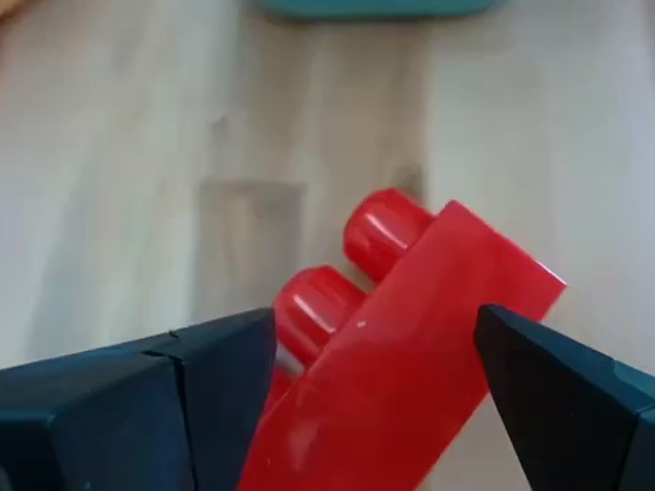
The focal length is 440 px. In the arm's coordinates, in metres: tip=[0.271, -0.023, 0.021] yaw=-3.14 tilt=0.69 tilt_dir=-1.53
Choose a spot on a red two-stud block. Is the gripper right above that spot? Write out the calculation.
Red two-stud block: at (359, 427)
Going straight down, the gripper lands at: (374, 328)
Offset right in the image ≈ -0.004 m
Offset up in the image ≈ -0.024 m
Image right, in the arm's axes = (cos(yaw), sin(yaw)) = (cos(-3.14), sin(-3.14)) = (-1.000, -0.002)
Image up, in the arm's axes = (-sin(yaw), cos(yaw)) = (0.002, -1.000)
Move = offset right × image right + offset up × image up = -0.004 × (-1.000, -0.002) + (-0.024) × (0.002, -1.000) = (0.004, 0.024) m
New position = tip + move = (0.271, -0.023) + (0.004, 0.024) = (0.275, 0.001) m
Distance to move = √(0.004² + 0.024²) = 0.024 m
Lined up (within 0.02 m)? 0.024 ≥ 0.02, so no
